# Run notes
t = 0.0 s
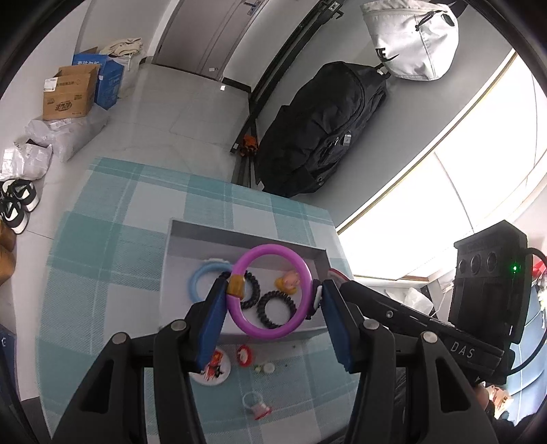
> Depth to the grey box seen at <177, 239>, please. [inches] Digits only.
7.5
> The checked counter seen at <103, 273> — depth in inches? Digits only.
6.1
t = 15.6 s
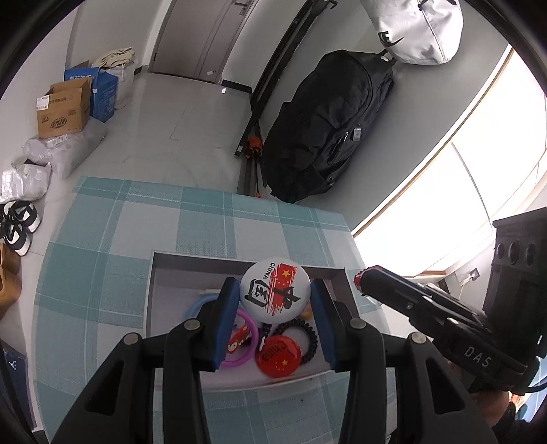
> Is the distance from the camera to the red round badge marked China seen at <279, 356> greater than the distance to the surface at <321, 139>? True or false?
false
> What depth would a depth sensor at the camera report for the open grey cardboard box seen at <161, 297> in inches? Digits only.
6.5
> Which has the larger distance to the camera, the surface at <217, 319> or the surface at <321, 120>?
surface at <321, 120>
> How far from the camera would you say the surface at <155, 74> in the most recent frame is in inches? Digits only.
57.5
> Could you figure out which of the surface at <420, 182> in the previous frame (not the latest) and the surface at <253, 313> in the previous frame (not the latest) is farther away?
surface at <420, 182> in the previous frame (not the latest)
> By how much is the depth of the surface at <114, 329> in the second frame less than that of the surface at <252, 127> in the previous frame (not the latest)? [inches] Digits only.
44.8
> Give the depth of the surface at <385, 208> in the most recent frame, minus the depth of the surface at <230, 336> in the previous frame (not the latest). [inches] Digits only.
10.9
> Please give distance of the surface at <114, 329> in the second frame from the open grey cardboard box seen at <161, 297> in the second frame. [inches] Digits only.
2.2
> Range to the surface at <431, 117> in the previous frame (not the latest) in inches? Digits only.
11.9
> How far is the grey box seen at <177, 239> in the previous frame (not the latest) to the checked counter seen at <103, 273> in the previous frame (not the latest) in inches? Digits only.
3.5
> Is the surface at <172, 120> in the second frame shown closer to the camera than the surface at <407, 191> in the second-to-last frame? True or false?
false
